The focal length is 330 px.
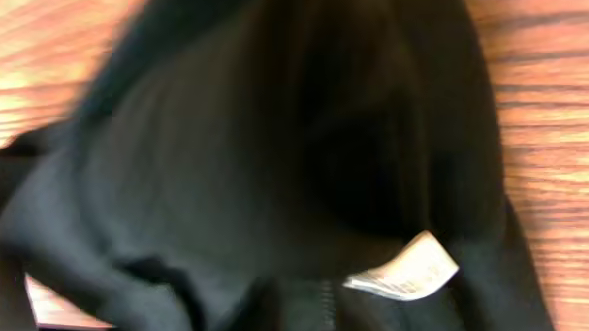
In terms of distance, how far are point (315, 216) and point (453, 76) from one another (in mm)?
61

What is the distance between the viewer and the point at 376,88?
95 millimetres

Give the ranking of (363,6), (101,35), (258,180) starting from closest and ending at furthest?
1. (363,6)
2. (258,180)
3. (101,35)

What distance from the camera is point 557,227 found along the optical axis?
0.357 feet

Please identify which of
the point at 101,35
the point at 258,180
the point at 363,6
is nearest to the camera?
the point at 363,6

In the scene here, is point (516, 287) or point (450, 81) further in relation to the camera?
point (516, 287)

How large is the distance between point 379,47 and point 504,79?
39 millimetres

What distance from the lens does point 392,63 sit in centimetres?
9.2

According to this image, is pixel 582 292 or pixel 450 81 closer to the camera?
pixel 450 81

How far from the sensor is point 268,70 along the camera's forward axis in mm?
100

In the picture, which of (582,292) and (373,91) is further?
(582,292)

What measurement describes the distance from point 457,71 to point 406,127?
21 mm

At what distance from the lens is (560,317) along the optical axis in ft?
0.409

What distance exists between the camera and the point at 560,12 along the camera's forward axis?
0.272ft

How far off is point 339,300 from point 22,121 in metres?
0.194

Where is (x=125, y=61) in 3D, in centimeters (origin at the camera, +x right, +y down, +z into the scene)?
(-6.2, -3.8, 11.9)

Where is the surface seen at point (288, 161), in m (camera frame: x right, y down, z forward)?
(-0.002, -0.001, 0.108)

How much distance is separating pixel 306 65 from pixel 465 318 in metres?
0.110

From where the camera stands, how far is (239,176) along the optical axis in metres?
0.113

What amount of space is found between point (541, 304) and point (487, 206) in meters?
0.054

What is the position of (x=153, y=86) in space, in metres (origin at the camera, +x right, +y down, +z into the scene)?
(-0.051, -0.028, 0.118)

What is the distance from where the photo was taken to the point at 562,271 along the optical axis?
115 mm

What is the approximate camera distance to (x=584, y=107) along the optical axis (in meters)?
0.090
